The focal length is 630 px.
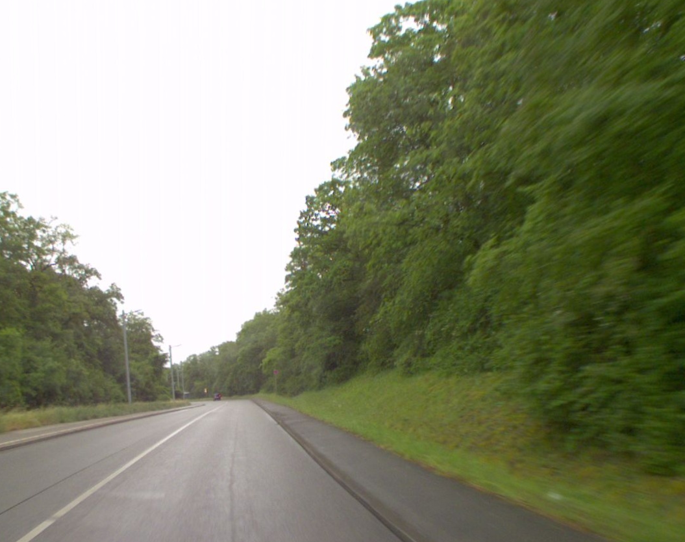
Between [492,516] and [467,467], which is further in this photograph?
[467,467]

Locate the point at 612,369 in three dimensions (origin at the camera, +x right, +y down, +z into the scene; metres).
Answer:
(3.59, 1.43, 9.81)

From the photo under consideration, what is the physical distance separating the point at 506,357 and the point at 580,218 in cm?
609

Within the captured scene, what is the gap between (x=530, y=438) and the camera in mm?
12248

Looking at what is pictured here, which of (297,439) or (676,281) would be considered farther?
(297,439)

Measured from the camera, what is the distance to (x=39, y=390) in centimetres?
3543

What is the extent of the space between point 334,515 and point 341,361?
42.0 metres

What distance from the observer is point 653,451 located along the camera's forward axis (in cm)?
878

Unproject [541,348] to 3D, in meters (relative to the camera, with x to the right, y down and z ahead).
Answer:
(3.26, 1.41, 11.96)

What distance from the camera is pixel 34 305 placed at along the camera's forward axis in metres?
49.5

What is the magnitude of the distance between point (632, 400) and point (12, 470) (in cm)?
1018

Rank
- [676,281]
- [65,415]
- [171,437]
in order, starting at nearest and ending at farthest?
[676,281]
[171,437]
[65,415]

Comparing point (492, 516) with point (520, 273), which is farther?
point (520, 273)

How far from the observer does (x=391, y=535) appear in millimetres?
6078

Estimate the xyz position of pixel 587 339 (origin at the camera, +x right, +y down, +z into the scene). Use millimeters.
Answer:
(3852, 1213, 11639)

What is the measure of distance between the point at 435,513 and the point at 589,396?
4.70 meters

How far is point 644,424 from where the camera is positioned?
904cm

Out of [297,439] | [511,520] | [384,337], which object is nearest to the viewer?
[511,520]

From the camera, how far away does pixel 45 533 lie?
5744 mm

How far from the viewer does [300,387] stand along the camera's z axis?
207 feet

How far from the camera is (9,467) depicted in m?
10.8

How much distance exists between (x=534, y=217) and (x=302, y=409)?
1800cm

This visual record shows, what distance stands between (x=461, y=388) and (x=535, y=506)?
12536mm
